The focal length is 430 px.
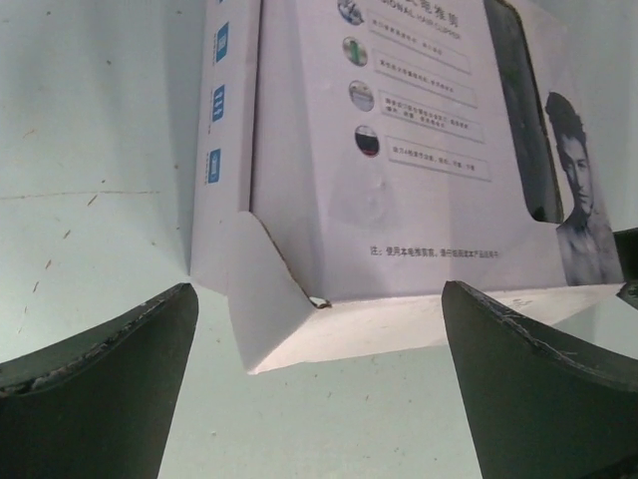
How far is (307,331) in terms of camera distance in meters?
0.165

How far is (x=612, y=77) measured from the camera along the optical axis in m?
0.536

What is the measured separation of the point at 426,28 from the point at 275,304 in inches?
6.26

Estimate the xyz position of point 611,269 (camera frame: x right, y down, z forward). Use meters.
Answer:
(0.195, 0.020, 0.281)

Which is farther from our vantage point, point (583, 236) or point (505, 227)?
point (583, 236)

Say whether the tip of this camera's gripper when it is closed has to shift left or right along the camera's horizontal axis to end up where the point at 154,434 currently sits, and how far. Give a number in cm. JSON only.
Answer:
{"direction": "left", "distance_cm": 4.3}

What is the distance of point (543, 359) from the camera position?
8.2cm

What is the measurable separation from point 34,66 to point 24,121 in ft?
0.082

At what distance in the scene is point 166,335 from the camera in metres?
0.121

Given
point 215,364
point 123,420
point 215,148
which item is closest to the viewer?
point 123,420

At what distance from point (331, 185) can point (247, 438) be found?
0.585ft

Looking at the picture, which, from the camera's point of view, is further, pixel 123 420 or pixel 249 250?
pixel 249 250

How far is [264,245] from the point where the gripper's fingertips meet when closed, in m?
0.034

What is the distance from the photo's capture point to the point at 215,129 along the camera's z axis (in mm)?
209

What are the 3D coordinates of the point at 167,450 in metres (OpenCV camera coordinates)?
(-0.082, 0.114, 0.231)

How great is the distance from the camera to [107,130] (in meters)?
0.208

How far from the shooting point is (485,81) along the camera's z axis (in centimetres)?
24.1

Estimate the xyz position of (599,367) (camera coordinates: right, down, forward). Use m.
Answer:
(0.049, 0.022, 0.074)

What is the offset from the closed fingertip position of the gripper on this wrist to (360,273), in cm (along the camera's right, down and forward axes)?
(1.6, -0.6, 1.1)

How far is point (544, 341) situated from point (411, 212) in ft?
0.322

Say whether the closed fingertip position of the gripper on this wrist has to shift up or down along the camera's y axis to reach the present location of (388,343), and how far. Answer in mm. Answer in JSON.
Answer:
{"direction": "down", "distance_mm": 34}

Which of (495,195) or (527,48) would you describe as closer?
(495,195)

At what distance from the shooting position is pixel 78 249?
20.3 cm

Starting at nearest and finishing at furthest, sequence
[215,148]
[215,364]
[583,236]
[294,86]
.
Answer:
1. [294,86]
2. [215,148]
3. [215,364]
4. [583,236]

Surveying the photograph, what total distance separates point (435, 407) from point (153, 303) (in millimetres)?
306

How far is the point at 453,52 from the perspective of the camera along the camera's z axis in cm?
22.7

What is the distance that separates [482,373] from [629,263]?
0.295 m
